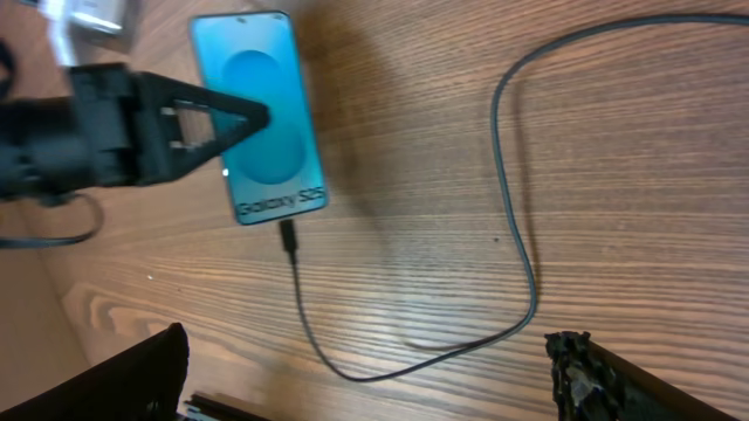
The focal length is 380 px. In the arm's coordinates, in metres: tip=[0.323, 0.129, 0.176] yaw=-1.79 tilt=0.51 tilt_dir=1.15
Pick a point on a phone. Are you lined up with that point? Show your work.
Phone: pixel (242, 41)
Going straight down, the gripper lands at: (508, 182)
Error right in the picture ≈ -0.171 m
Error up in the picture ≈ 0.088 m
Picture right, in the arm's axes = (cos(yaw), sin(yaw)) = (cos(-1.79), sin(-1.79)) = (-0.217, -0.976)
Picture up, in the arm's axes = (-sin(yaw), cos(yaw)) = (0.976, -0.217)
Move = error right × picture right + error up × picture up = -0.171 × (-0.217, -0.976) + 0.088 × (0.976, -0.217) = (0.123, 0.148) m
Goal = tip + move = (0.323, 0.129) + (0.123, 0.148) = (0.446, 0.277) m
Length of the move = √(0.123² + 0.148²) = 0.192 m
Lined up (within 0.02 m)? 0.192 ≥ 0.02, so no
